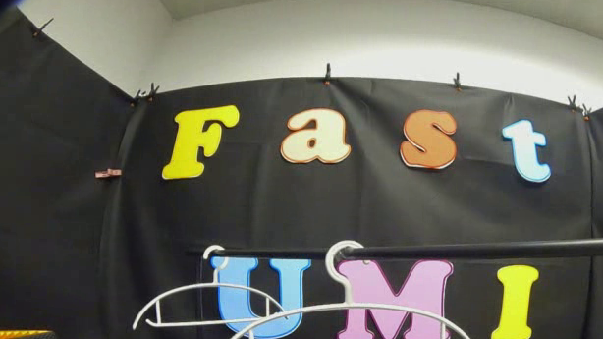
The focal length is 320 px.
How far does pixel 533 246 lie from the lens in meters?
0.221

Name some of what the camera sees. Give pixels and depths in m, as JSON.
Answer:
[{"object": "black rail", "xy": [515, 249], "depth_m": 0.234}]

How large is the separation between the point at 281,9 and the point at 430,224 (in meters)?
1.443

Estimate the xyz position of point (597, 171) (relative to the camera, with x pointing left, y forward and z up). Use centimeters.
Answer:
(-116.6, 85.2, 8.0)

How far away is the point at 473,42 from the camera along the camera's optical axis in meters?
1.273

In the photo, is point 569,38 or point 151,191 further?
point 569,38

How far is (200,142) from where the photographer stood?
3.588 feet

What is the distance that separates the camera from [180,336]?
0.852m

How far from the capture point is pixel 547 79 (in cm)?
113.0

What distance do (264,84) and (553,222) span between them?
120.3cm

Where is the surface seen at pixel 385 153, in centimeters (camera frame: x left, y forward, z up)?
(-26.6, 98.5, 6.2)

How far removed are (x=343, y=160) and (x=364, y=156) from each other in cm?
7.0

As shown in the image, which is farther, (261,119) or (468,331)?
(261,119)

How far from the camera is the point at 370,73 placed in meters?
1.217

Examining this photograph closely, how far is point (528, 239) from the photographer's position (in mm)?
801

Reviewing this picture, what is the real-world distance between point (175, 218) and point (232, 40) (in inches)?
37.63

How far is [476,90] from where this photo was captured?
107.1 centimetres
